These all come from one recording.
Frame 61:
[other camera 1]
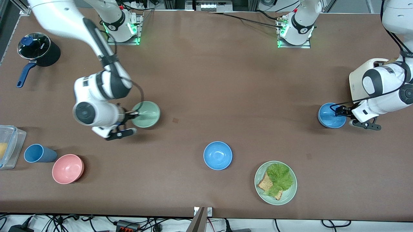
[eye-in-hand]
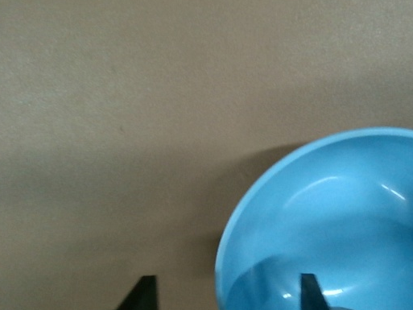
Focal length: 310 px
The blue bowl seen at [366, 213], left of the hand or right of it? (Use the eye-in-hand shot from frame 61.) right
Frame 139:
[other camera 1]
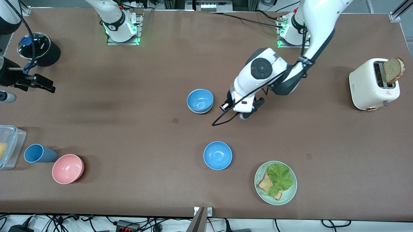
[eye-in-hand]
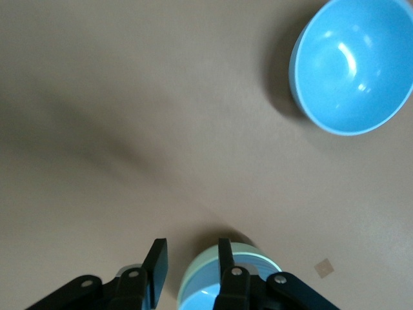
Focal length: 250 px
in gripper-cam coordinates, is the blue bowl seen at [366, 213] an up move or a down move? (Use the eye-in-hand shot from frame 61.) up
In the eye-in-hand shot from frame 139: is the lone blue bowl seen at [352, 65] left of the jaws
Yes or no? No.
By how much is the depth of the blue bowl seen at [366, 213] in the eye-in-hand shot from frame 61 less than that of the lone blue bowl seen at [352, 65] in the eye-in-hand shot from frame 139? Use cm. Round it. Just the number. 10
